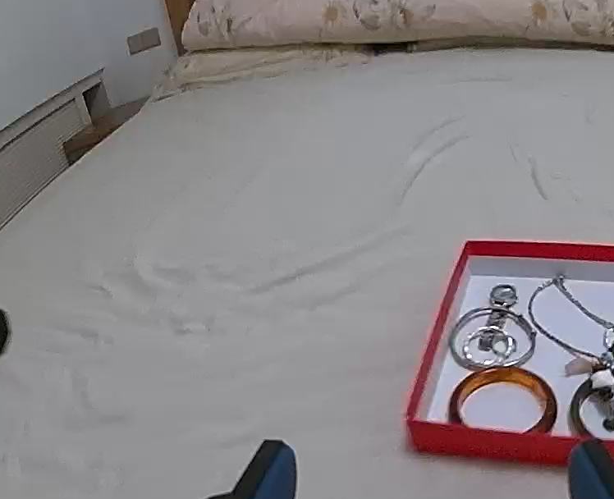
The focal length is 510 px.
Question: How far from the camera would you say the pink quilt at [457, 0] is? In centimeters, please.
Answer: ~117.6 cm

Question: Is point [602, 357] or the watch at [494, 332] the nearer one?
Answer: point [602, 357]

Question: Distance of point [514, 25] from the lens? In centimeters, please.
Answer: ~114.3 cm

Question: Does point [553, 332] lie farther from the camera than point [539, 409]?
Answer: yes

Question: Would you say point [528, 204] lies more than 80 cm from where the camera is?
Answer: no

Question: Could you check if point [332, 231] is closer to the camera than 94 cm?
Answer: yes

